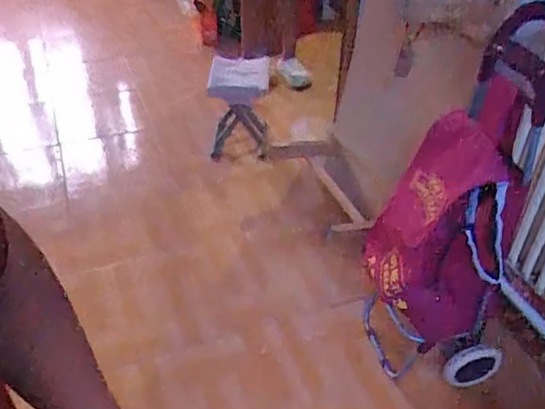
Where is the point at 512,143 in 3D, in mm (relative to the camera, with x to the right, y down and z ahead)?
(452, -115, 1054)

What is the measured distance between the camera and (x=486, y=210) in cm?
106.4

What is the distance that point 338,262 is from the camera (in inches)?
58.37

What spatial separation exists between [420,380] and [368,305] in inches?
8.48

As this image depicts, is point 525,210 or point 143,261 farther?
point 143,261

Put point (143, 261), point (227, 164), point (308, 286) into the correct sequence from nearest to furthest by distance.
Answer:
point (308, 286) → point (143, 261) → point (227, 164)

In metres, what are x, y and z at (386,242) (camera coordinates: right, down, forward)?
(0.265, 0.089, 1.295)

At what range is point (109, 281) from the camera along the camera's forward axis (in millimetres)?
1631

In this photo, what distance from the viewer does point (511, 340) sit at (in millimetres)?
1254

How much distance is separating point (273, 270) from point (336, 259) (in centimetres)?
22.6

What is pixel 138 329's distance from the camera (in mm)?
1569

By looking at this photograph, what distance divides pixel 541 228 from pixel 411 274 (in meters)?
0.297

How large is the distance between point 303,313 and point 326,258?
0.165m

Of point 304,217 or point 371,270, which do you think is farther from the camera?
point 304,217

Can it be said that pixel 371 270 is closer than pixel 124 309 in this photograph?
Yes

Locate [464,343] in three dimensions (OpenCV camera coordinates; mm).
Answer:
(443, 320, 1281)

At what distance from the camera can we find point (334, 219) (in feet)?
5.144

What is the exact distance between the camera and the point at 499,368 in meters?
1.269

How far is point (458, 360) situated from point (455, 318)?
110 mm

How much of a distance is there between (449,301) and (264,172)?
0.735 meters

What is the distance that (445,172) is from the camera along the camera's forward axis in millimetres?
1090

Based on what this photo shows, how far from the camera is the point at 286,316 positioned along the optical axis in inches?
58.82

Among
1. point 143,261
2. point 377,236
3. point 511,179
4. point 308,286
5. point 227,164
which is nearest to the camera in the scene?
point 511,179
